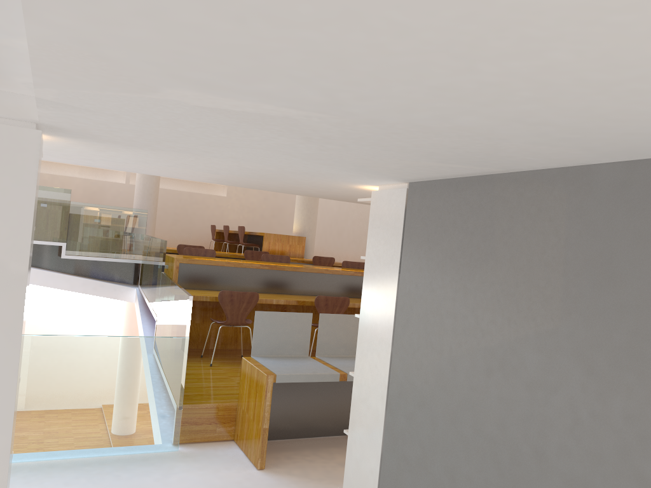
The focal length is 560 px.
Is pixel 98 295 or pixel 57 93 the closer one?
pixel 57 93

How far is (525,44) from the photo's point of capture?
0.90 meters

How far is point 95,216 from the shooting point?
823 cm

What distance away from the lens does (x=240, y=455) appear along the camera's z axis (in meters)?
3.81

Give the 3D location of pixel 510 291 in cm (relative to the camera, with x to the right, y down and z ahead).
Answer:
(70, 18, 214)

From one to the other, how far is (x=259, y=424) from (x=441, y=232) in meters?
1.88

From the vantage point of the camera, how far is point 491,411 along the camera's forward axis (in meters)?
2.17

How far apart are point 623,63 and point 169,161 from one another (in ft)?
7.82

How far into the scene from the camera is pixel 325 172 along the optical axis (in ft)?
9.02

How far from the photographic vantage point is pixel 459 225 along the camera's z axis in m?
2.44

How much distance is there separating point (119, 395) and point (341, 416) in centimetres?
168

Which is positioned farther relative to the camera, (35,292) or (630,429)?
(35,292)

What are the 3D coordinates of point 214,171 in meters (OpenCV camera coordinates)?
(-0.62, -0.41, 3.17)

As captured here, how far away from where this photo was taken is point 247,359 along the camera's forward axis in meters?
4.00

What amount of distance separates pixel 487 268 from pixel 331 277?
4.29m

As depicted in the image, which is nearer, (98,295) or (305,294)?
(305,294)

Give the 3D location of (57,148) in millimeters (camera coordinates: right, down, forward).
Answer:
(-1345, -480, 2830)

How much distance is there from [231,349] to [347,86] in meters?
5.03

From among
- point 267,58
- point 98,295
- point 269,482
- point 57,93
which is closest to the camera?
point 267,58

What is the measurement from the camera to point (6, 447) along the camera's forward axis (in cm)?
210

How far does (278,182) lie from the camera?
11.4ft

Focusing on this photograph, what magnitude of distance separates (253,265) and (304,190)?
7.99 ft

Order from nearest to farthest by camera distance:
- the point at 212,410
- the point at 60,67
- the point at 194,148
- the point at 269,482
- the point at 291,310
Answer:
the point at 60,67 → the point at 194,148 → the point at 269,482 → the point at 212,410 → the point at 291,310
